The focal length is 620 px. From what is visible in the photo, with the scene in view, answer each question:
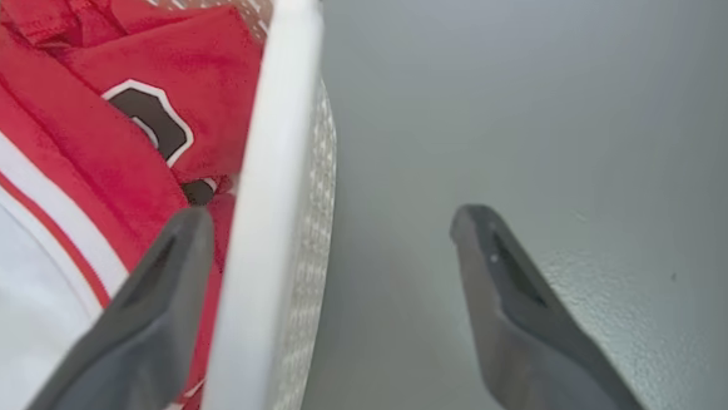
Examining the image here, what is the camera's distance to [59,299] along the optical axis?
0.176m

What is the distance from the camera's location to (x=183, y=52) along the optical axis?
0.706ft

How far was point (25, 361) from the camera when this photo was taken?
17.9cm

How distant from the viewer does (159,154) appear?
20.7 cm

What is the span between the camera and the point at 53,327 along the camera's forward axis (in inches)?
6.90

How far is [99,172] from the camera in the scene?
0.629 feet
